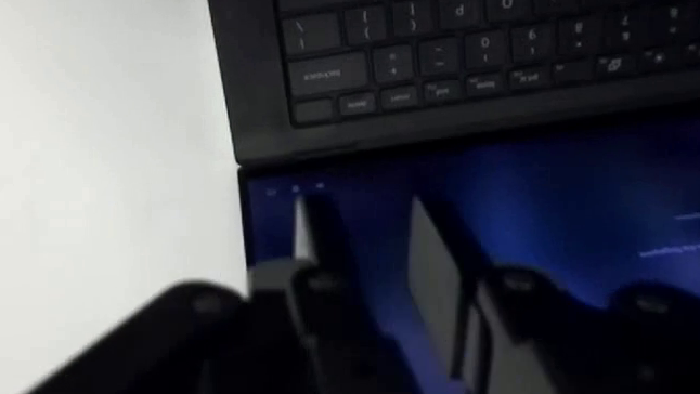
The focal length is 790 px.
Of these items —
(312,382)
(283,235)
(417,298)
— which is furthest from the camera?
(283,235)

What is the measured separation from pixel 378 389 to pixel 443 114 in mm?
263

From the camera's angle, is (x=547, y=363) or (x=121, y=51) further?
(x=121, y=51)

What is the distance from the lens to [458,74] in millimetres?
346

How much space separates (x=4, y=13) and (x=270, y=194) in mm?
134

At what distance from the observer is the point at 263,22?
0.32 meters

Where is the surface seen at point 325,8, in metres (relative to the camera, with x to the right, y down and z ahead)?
(-0.010, -0.078, 0.327)

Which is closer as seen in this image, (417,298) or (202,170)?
(417,298)

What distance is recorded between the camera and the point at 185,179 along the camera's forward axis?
0.35 m

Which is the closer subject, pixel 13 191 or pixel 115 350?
pixel 115 350

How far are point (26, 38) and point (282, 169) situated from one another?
0.12 meters

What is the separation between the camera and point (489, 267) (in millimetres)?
139

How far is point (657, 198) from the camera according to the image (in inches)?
12.83

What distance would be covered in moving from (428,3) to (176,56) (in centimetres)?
10.6

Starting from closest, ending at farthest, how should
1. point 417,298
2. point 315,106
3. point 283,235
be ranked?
point 417,298 < point 283,235 < point 315,106

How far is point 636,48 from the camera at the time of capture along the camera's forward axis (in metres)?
0.35

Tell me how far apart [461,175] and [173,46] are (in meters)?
0.13

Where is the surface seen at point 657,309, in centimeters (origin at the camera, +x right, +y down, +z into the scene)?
(4.5, 1.6, 12.7)

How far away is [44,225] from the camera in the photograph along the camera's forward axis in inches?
13.73

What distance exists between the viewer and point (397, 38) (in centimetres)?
33.7

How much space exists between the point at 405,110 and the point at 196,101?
9.0 centimetres

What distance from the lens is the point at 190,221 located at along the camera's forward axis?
1.172 ft

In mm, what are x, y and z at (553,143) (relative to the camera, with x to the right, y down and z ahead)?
(85, -23, 356)
